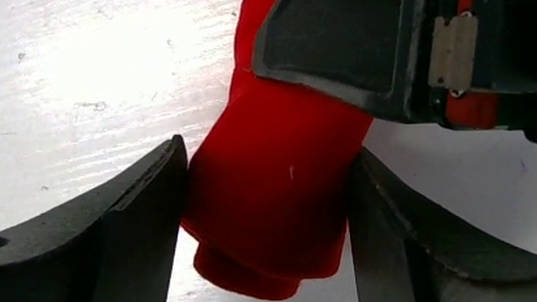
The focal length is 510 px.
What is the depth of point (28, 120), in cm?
18.4
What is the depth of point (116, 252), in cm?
9.1
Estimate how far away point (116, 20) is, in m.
0.180
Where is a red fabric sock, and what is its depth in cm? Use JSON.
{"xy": [268, 171], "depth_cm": 13.4}
